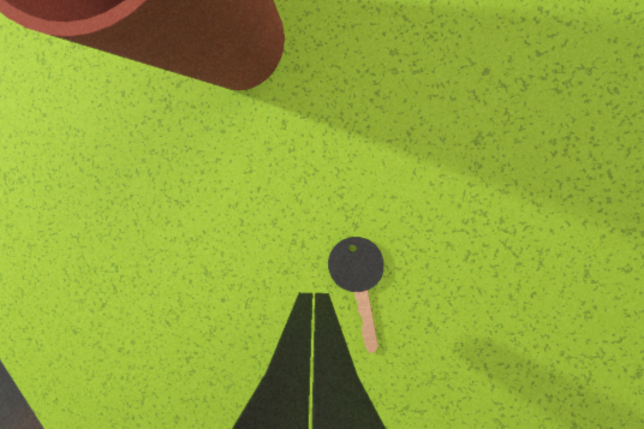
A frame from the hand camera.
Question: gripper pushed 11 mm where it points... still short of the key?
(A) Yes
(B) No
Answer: A

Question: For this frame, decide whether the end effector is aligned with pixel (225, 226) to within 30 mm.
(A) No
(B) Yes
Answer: A

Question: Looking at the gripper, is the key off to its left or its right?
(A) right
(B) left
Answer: A

